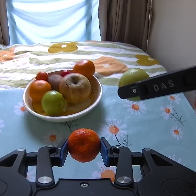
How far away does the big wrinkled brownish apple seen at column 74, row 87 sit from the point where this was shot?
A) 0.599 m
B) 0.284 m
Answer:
B
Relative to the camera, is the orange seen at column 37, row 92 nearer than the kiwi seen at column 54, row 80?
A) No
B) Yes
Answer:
B
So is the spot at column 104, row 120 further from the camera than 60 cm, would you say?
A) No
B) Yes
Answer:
A
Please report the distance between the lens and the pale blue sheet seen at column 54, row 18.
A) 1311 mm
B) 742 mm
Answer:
A
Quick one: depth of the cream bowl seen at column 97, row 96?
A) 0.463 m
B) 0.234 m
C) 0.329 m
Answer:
C
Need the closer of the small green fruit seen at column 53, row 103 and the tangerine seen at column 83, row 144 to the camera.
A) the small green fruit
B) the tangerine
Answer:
B
